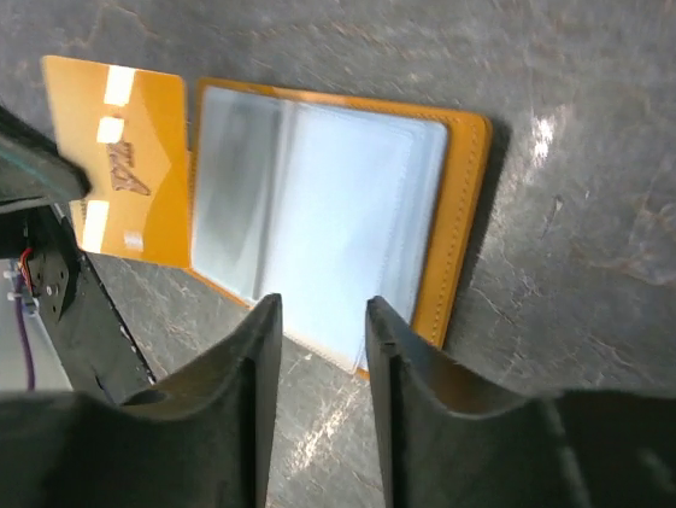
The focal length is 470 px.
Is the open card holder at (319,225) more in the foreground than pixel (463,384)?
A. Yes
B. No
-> B. No
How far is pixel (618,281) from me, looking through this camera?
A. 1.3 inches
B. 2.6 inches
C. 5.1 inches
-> C. 5.1 inches
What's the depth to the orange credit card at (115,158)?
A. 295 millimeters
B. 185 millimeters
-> B. 185 millimeters
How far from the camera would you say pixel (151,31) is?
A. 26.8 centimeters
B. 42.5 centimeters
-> A. 26.8 centimeters
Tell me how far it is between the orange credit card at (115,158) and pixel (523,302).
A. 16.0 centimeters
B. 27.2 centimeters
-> A. 16.0 centimeters
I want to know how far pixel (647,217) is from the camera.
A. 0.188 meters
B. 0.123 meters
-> B. 0.123 meters
